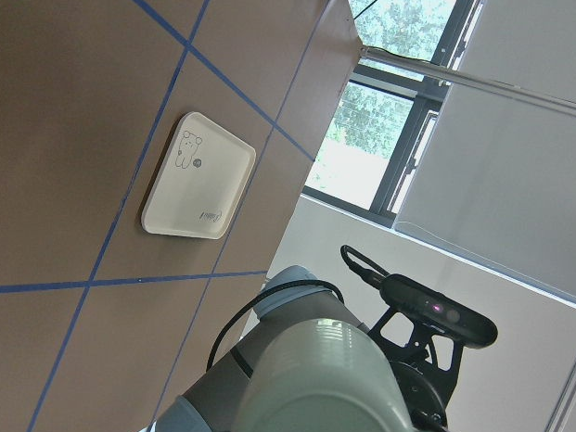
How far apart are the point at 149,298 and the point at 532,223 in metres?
1.998

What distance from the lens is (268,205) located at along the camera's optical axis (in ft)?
3.931

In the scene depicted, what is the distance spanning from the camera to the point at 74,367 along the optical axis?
2.338 feet

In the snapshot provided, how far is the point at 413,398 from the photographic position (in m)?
0.291

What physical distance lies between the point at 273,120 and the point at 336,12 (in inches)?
13.55

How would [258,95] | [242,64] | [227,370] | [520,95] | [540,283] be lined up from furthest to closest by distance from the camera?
1. [540,283]
2. [520,95]
3. [258,95]
4. [242,64]
5. [227,370]

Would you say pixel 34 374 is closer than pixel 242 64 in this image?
Yes

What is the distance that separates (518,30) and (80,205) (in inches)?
95.14

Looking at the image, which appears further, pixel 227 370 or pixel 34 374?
pixel 34 374

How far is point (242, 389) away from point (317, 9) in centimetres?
88.1

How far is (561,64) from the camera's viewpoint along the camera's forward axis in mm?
2156

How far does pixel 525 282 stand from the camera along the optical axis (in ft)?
7.044

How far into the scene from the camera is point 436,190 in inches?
91.86

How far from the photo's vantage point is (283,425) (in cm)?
13.9

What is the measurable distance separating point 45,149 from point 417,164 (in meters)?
2.175

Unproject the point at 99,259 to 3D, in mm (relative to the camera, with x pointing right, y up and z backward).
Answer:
(-290, -67, -665)

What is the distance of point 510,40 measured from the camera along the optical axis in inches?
88.56

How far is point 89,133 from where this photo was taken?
55.5 centimetres

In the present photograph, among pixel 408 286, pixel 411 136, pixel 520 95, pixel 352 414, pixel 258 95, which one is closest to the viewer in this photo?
pixel 352 414

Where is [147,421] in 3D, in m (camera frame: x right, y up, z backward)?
(-0.339, -0.495, -1.035)

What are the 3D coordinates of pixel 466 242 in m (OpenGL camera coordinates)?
(0.938, -0.139, -2.262)

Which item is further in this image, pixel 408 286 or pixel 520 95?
pixel 520 95

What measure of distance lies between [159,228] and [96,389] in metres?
0.325
